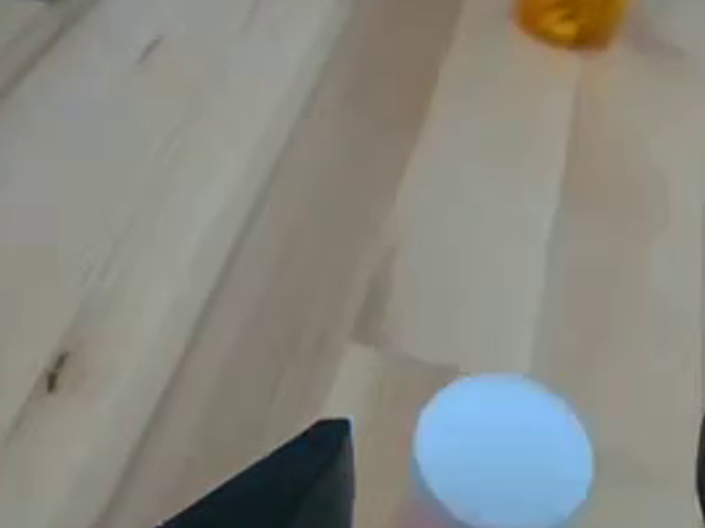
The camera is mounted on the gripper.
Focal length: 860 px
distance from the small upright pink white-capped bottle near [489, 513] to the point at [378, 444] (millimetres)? 76 mm
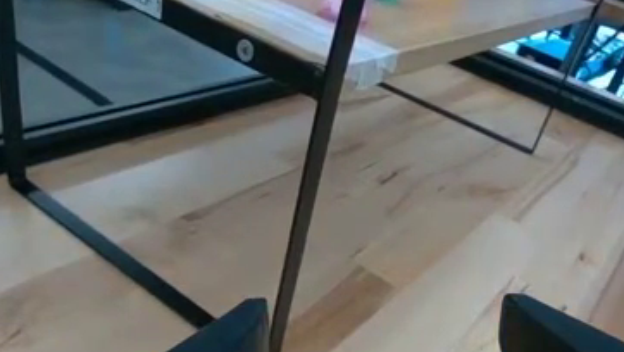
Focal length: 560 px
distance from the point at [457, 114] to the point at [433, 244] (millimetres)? 260 mm
